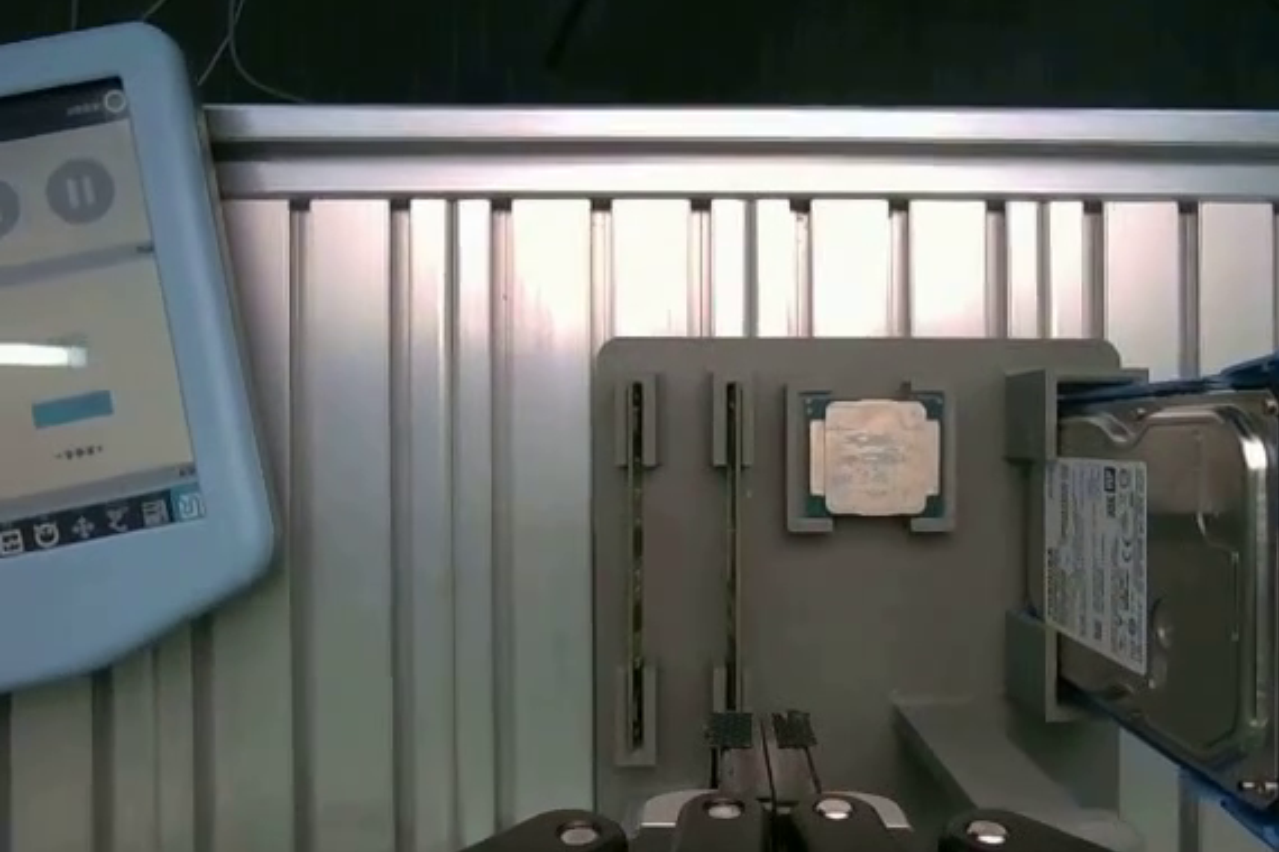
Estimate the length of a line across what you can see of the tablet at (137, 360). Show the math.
Physical size ≈ 22.5 cm
Edge pixels: (137, 23), (137, 646)
Apparent size = 646 − 23 = 623 px
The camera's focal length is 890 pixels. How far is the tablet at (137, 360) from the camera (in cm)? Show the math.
Depth = focal length × physical size / apparent size = 890 × 22.5 / 623 = 32.1 cm
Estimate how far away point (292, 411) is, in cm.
34.9
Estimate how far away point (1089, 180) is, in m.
0.36
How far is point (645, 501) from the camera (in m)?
0.35
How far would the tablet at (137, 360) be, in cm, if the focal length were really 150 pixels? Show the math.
Depth = focal length × physical size / apparent size = 150 × 22.5 / 623 = 5.4 cm
